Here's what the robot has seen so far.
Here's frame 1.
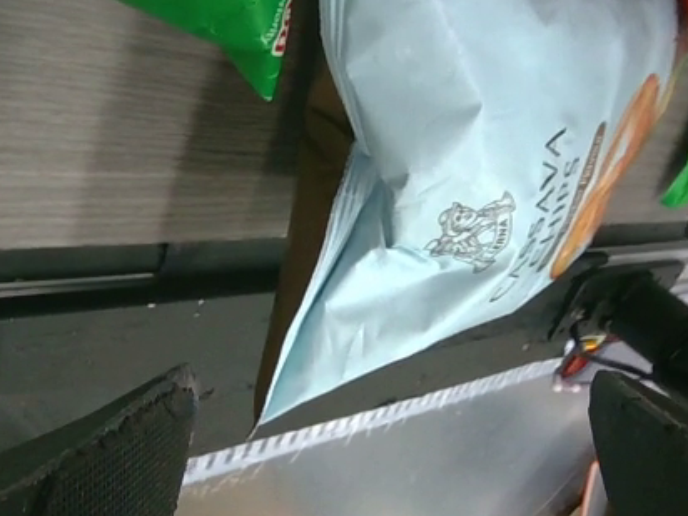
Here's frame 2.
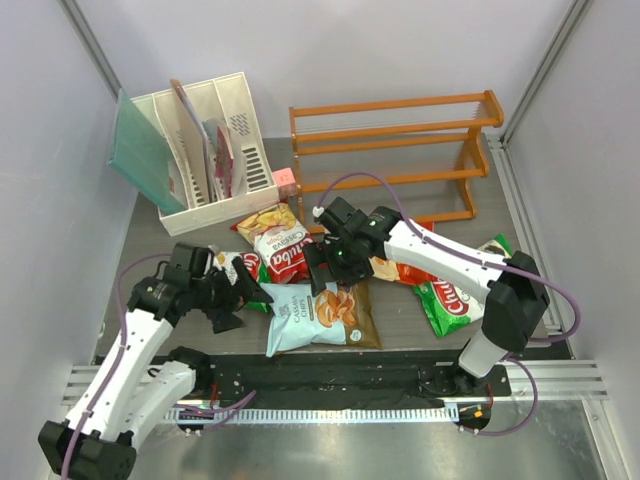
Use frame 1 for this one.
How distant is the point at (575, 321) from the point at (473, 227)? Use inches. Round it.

15

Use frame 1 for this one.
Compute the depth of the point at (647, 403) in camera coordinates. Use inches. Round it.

4

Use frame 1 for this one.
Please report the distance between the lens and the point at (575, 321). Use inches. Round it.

21

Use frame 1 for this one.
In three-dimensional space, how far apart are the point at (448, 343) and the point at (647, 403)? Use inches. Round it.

13

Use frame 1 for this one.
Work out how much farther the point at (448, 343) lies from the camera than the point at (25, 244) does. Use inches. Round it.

8

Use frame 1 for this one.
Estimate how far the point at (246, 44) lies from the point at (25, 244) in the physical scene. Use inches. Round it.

5

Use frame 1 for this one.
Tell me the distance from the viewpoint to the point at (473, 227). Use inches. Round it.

8

